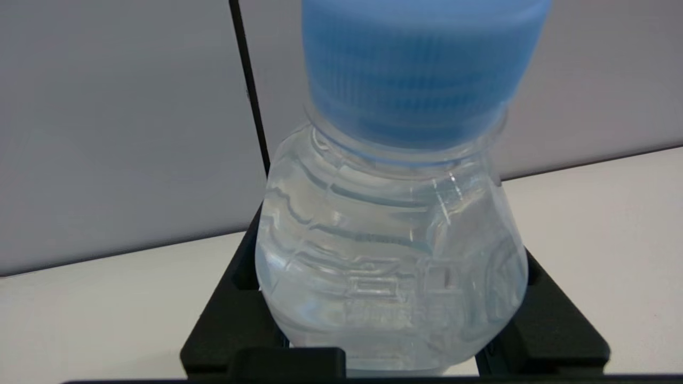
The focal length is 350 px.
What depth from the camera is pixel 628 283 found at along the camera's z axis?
0.229m

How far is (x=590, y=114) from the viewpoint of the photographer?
0.256m

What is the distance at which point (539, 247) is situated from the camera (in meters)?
0.245

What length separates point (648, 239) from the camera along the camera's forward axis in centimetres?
25.4

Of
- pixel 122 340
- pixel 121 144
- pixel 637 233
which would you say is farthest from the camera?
pixel 637 233

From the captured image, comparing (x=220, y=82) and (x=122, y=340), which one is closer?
(x=220, y=82)

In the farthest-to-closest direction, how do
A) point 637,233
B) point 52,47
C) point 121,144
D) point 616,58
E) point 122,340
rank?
point 637,233 → point 616,58 → point 122,340 → point 121,144 → point 52,47

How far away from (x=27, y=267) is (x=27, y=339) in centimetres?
5.3

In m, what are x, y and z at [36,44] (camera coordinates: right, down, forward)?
(-0.120, -0.059, 0.132)

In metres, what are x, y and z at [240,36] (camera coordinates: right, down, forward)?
(-0.047, -0.070, 0.150)

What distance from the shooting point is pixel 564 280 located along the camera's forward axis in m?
0.228

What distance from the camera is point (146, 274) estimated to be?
0.221m

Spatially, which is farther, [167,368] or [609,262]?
[609,262]

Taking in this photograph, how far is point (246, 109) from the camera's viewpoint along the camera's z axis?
0.581 feet

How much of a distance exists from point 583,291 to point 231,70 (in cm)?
25.0

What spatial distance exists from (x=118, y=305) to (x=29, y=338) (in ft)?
0.149

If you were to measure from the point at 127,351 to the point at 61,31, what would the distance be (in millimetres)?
162

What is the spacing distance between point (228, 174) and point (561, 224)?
0.243m

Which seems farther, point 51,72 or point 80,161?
point 80,161

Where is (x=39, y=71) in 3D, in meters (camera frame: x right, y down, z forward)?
(-0.125, -0.051, 0.139)

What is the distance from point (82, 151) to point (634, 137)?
40.2 centimetres

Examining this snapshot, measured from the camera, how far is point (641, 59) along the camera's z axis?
226 millimetres

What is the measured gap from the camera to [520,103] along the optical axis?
237 mm
